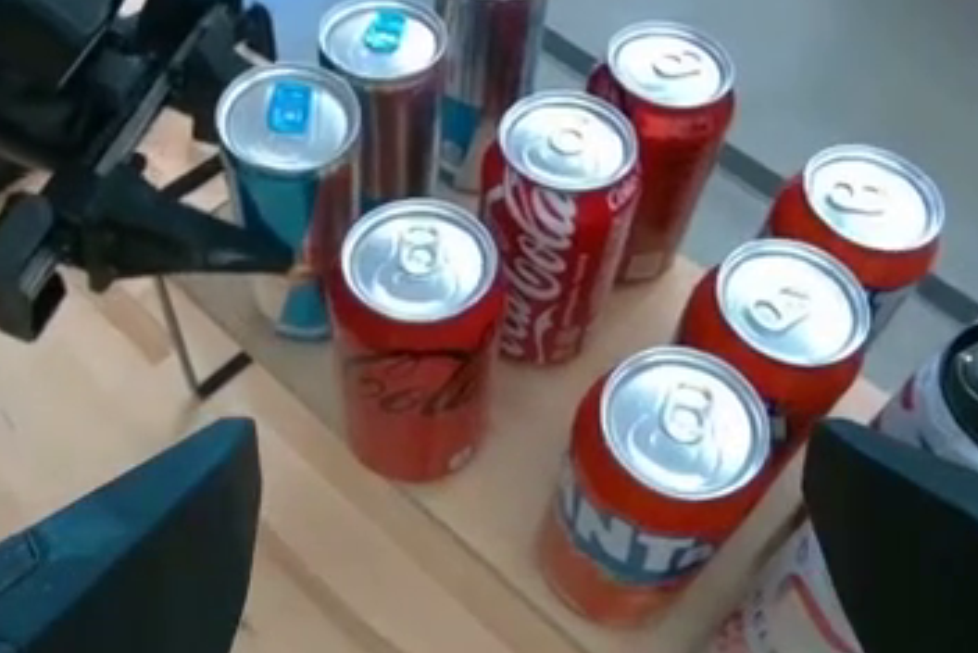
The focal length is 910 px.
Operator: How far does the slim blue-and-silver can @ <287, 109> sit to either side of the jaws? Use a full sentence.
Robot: The left/right displacement of the slim blue-and-silver can @ <287, 109> relative to the tool tip is 7.9 cm to the left.
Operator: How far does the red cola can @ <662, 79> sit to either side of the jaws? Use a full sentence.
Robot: The left/right displacement of the red cola can @ <662, 79> relative to the tool tip is 6.9 cm to the right.
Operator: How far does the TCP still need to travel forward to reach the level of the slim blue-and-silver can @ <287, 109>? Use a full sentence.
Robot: In the pointing direction, the distance still to close between the jaws and the slim blue-and-silver can @ <287, 109> is 24.5 cm.
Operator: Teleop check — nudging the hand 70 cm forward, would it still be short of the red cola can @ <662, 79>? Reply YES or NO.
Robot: NO
